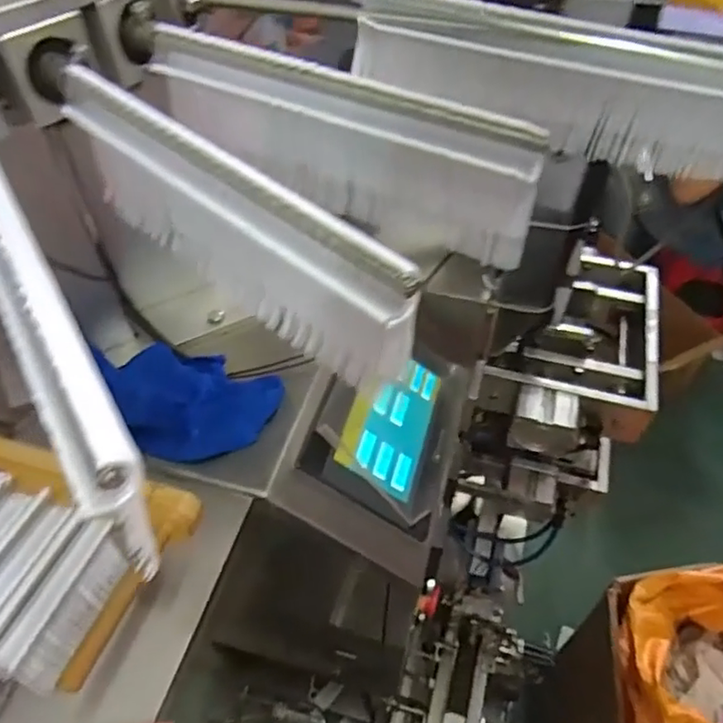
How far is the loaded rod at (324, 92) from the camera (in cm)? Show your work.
Endpoints: (155, 50), (543, 157)
Actual size ≈ 20.8 cm
Apparent size = √((543 - 155)² + (157 - 50)²) = 402 px
Focal length ≈ 610 px
Depth = focal length × actual size / apparent size = 610 × 20.8 / 402 = 31.6 cm
